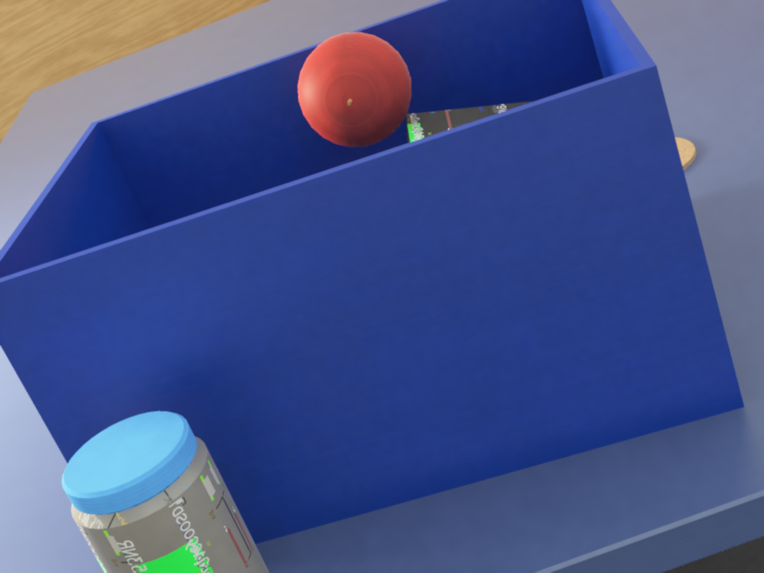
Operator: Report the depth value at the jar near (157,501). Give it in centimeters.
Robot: ~61.5 centimetres
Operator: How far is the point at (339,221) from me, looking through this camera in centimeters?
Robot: ~65.5 centimetres
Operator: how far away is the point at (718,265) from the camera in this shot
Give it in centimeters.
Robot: ~85.9 centimetres
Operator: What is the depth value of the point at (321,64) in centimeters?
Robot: ~83.4 centimetres
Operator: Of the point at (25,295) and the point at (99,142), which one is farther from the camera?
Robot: The point at (99,142)
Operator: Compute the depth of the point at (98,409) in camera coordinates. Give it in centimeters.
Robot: ~71.1 centimetres
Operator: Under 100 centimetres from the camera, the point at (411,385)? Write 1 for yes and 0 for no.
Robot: 1
